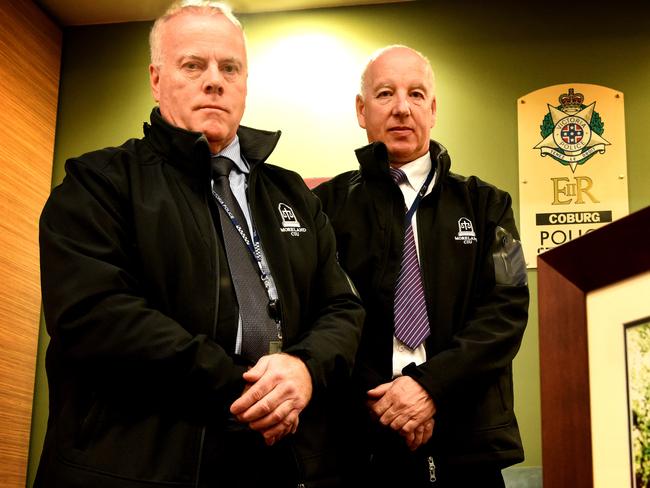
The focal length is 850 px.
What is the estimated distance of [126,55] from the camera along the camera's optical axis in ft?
13.0

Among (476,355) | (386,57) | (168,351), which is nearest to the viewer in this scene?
(168,351)

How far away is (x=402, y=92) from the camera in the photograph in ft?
7.32

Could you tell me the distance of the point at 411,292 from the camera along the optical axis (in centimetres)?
199

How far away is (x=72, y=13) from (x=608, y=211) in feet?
8.35

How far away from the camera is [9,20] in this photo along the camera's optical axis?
11.6 ft

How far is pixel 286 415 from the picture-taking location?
1.44m

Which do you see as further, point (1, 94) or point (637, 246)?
point (1, 94)

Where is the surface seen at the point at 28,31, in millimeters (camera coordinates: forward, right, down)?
(3695, -1296, -929)

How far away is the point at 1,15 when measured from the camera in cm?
347

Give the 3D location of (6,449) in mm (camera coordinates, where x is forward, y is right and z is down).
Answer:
(3369, -1269, 819)

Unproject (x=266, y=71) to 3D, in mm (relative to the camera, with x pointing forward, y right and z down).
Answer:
(3811, -264, -777)

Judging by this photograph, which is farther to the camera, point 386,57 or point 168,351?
point 386,57

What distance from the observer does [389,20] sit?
149 inches

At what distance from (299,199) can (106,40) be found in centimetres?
250

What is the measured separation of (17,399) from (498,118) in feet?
7.64

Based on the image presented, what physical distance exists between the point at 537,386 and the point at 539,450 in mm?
254

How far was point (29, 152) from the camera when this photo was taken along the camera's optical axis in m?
3.63

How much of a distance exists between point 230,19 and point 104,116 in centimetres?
214

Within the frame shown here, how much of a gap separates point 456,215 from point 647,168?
1691mm

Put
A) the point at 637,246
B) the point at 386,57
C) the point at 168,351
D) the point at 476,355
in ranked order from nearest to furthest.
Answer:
1. the point at 637,246
2. the point at 168,351
3. the point at 476,355
4. the point at 386,57

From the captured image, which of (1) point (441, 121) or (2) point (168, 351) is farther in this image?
(1) point (441, 121)

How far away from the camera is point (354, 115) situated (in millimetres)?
3707
